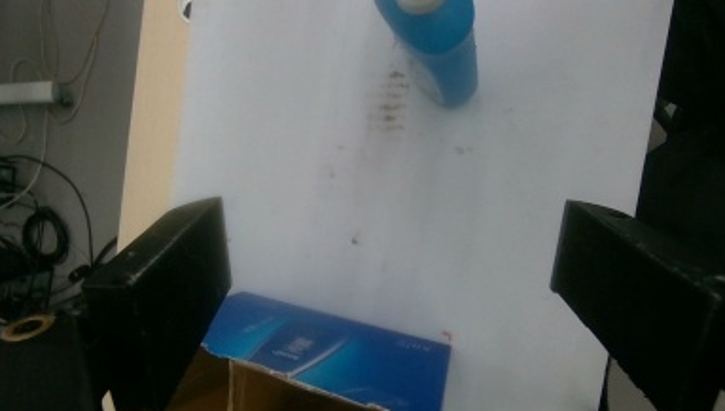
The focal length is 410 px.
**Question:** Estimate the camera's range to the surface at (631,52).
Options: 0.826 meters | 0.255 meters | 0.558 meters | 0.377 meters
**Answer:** 0.377 meters

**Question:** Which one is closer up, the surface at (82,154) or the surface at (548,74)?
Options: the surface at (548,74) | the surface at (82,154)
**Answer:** the surface at (548,74)

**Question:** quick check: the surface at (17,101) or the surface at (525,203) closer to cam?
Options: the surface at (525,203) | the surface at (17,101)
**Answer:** the surface at (525,203)

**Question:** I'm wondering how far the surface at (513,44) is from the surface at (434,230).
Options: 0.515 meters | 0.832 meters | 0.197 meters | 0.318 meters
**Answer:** 0.197 meters

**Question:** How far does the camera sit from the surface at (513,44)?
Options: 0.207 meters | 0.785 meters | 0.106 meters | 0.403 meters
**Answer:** 0.403 meters

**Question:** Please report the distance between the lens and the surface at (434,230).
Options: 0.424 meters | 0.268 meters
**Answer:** 0.424 meters

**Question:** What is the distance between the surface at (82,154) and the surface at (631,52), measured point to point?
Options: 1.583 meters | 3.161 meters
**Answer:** 1.583 meters

